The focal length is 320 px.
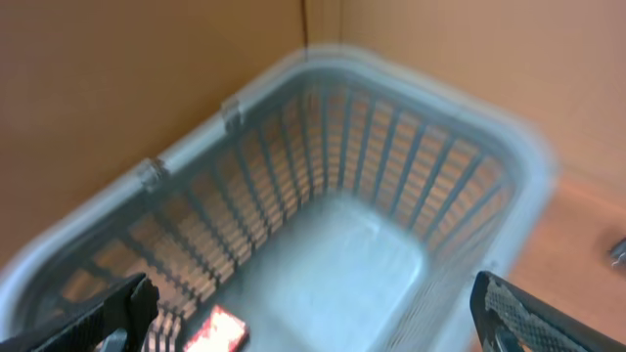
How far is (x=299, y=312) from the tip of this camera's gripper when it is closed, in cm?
40.2

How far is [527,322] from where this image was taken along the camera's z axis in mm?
70

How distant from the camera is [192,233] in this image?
1.225 ft

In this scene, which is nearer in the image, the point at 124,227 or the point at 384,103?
the point at 124,227

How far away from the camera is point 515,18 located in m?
0.506

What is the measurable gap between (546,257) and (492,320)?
0.562 m

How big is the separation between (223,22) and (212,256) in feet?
1.154

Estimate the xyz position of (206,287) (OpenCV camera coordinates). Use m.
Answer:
(-0.151, 0.158, 0.447)

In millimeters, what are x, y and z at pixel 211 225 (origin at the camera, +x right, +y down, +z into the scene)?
(-127, 61, 395)

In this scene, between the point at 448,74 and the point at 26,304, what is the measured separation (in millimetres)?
710

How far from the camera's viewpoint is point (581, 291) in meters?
0.486

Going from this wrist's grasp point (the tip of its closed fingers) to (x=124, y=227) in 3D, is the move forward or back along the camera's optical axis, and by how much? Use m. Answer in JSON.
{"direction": "forward", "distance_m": 0.204}

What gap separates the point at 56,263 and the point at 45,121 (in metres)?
0.196

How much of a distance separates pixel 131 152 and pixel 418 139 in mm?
404

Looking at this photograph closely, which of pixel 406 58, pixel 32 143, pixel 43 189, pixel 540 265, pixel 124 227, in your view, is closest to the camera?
pixel 124 227

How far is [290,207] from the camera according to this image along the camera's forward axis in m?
0.524

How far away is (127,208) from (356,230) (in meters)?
0.350

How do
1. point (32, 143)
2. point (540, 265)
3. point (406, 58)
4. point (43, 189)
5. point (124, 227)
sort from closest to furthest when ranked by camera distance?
1. point (124, 227)
2. point (32, 143)
3. point (43, 189)
4. point (540, 265)
5. point (406, 58)

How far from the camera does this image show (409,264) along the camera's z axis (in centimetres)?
49.4

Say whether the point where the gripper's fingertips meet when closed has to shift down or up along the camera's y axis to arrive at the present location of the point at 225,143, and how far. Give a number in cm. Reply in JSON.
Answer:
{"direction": "up", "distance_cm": 7.1}

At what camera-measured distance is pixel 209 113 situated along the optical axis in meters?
0.549

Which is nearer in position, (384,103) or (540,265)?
(384,103)

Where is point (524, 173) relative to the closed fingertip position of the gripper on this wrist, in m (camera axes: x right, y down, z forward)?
(0.188, -0.036, 0.183)

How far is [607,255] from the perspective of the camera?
517mm

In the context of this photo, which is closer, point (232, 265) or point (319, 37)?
point (232, 265)

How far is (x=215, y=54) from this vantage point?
0.503m

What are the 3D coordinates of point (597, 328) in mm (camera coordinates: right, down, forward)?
(410, 219, 455)
